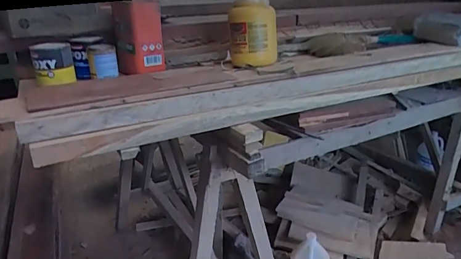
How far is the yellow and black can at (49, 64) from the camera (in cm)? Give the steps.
Edges: (48, 42), (56, 85)
Actual span ≈ 12.5 cm
Span in the image = √((56 − 48)² + (85 − 42)²) = 44 px
Focal length ≈ 380 px
Distance from the camera = focal length × actual span / span in the image = 380 × 12.5 / 44 = 108.0 cm
